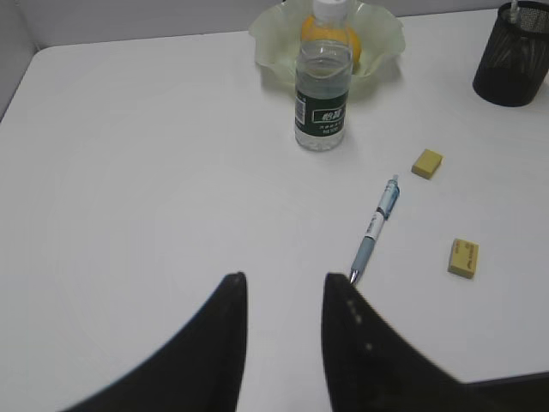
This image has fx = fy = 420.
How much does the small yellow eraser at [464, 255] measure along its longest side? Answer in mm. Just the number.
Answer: 33
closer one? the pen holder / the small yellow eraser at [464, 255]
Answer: small yellow eraser
